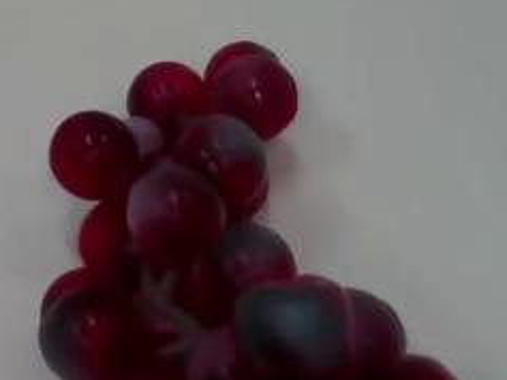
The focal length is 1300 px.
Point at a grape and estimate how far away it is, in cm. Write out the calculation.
Pixel: (93, 156)
Endpoints: (50, 155), (137, 155)
Size in pixels = 137 - 50 = 87 px
Physical size ≈ 1.8 cm
Distance = focal length · physical size / size in pixels = 1300 · 1.8 / 87 = 26.9 cm
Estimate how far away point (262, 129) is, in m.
0.280
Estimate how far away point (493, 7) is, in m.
0.319
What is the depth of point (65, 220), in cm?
29.2
